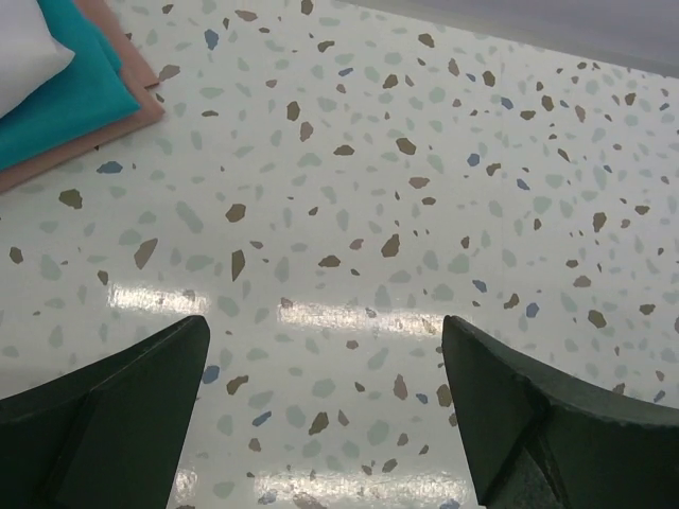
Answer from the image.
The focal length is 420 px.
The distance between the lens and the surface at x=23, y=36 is 0.256m.
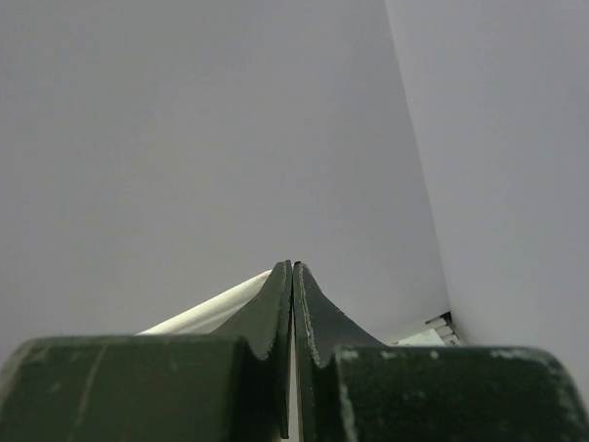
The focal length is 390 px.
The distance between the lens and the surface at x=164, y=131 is 0.655m.
